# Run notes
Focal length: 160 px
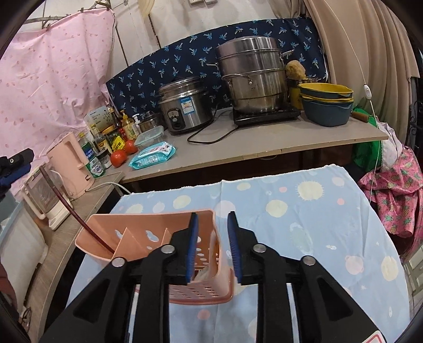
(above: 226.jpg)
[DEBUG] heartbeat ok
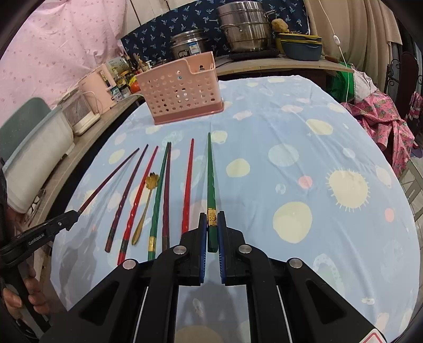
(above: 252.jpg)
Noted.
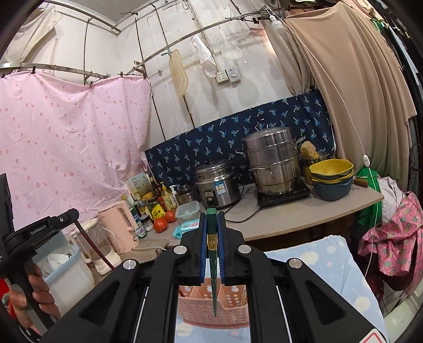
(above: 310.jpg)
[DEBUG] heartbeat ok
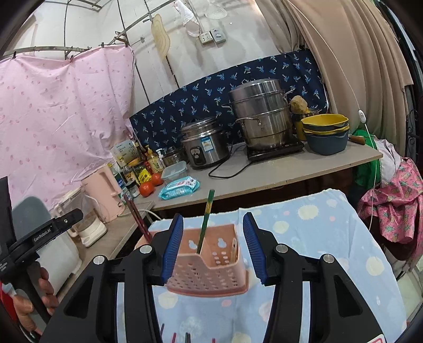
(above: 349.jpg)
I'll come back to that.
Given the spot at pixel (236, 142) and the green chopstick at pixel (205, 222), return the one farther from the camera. the spot at pixel (236, 142)
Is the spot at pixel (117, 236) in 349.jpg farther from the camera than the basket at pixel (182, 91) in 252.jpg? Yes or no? yes
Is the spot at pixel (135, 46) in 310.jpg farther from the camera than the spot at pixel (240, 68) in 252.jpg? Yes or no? yes
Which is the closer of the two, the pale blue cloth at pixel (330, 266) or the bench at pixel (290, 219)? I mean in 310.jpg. the pale blue cloth
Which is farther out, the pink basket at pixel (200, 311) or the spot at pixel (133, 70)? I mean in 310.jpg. the spot at pixel (133, 70)
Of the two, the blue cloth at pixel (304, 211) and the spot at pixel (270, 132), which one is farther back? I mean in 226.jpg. the spot at pixel (270, 132)
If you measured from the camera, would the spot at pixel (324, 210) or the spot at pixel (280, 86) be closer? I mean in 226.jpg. the spot at pixel (324, 210)
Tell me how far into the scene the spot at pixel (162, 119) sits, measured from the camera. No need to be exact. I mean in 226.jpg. 93 centimeters
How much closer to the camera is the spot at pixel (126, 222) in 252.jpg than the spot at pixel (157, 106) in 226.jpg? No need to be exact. 79 centimeters
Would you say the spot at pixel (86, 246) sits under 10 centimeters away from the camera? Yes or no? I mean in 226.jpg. no
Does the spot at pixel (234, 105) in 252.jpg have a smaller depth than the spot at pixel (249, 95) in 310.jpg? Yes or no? yes
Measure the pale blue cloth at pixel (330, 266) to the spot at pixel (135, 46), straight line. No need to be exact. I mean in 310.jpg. 213 centimeters
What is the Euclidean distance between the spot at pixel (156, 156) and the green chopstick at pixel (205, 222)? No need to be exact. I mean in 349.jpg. 92 centimeters
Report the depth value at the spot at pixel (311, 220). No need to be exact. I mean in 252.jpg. 15 centimeters
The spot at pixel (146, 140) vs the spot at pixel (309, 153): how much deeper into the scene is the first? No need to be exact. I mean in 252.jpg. 15 centimeters
